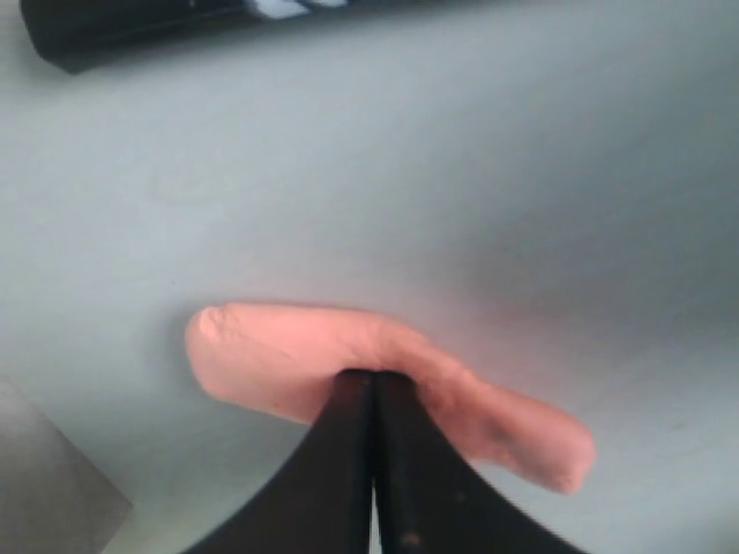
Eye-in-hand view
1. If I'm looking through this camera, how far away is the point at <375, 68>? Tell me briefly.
I'd say 96 mm.
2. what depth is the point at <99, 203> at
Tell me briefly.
118 mm.
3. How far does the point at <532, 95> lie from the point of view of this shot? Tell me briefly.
93 mm.
